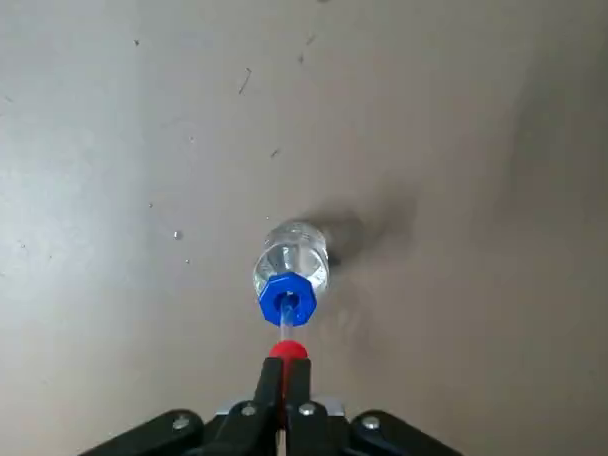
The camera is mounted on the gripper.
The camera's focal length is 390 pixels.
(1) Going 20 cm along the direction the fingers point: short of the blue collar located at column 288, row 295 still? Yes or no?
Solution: No
